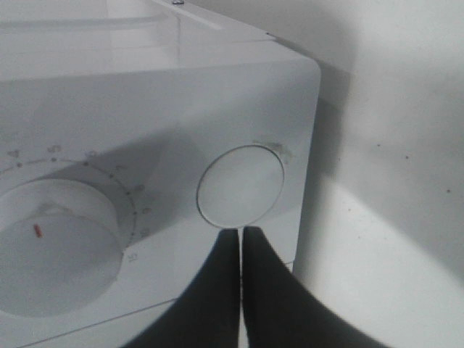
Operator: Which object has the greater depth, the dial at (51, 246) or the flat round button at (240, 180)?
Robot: Of the dial at (51, 246) and the flat round button at (240, 180), the one with the larger depth is the flat round button.
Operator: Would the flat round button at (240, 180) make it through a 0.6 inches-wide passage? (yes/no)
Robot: No
